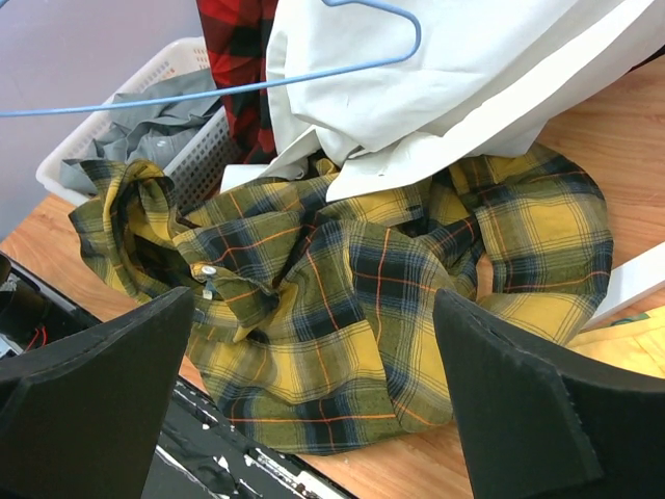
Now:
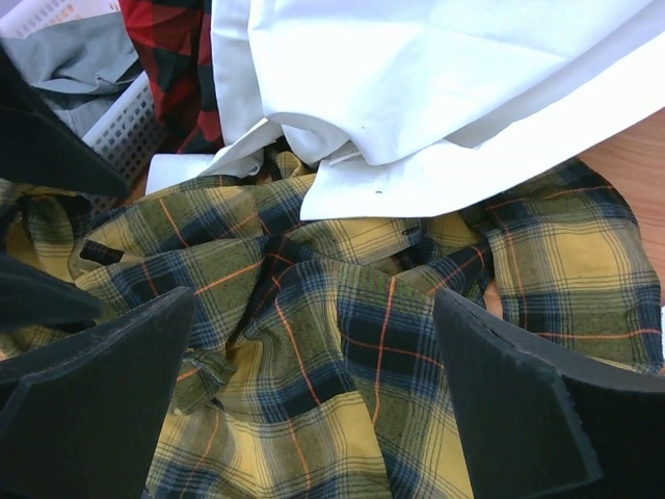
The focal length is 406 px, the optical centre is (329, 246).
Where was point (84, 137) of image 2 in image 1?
[179, 154]
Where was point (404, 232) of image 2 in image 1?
[408, 208]
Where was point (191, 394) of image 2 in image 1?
[246, 310]
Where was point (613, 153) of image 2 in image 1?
[596, 149]
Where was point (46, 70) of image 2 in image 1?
[155, 111]
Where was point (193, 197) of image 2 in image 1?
[253, 190]
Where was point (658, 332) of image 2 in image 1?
[605, 273]
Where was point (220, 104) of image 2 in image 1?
[273, 122]
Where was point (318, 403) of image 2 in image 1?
[337, 329]
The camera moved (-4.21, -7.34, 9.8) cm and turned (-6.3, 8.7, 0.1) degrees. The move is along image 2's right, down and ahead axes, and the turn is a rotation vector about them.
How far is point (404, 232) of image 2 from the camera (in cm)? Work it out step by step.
Same point in image 1: (408, 208)
Lens distortion: small
With the camera's turn undone = (408, 208) rotated by (6.3, -8.7, -0.1) degrees = (346, 163)
Shift in y = 163 - 232 = -69 px
Pixels from centre = 163 - 246 = -83 px
Depth = (focal length * move down - pixels from centre * move ahead) / shift = (406 * (-7.34) - (-83) * 9.8) / (-69) = (-2980.04 - (-813.4)) / (-69) = -2166.64 / (-69) = 31.4 cm
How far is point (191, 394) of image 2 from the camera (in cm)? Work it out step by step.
Same point in image 1: (246, 310)
Lens distortion: small
With the camera's turn undone = (246, 310) rotated by (6.3, -8.7, -0.1) degrees = (181, 267)
Shift in y = 267 - 394 = -127 px
Pixels from centre = 267 - 246 = 21 px
Depth = (focal length * move down - pixels from centre * move ahead) / shift = (406 * (-7.34) - 21 * 9.8) / (-127) = (-2980.04 - 205.8) / (-127) = -3185.84 / (-127) = 25.1 cm
